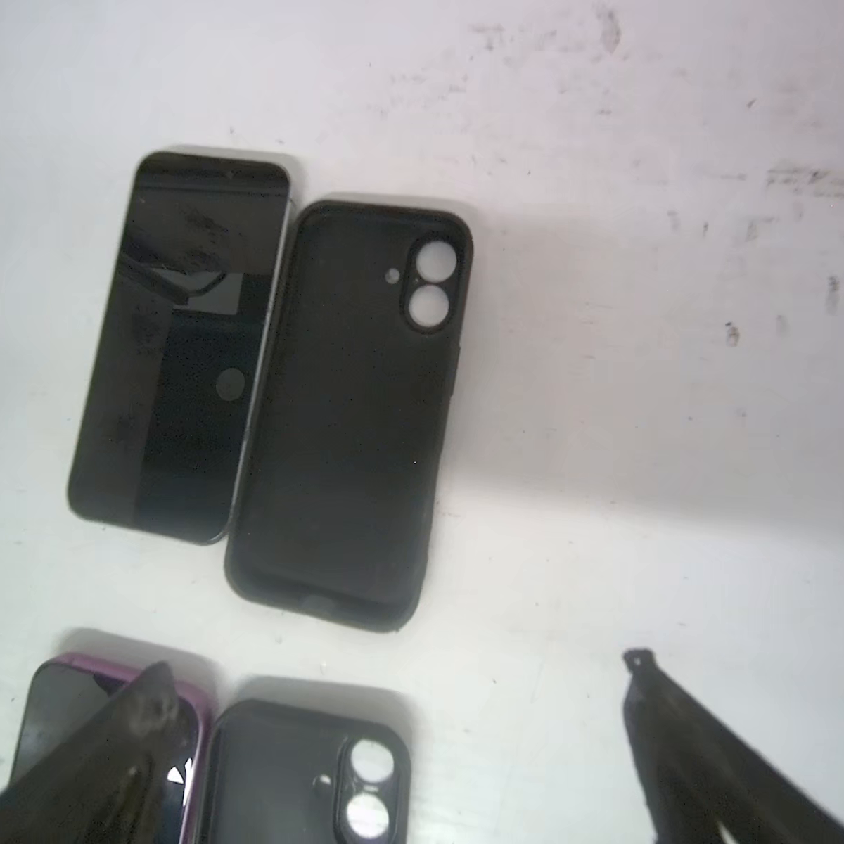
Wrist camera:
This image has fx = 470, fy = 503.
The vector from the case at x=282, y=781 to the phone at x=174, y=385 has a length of 0.15 meters.
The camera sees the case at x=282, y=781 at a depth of 0.17 meters.
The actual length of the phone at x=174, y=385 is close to 0.15 meters.
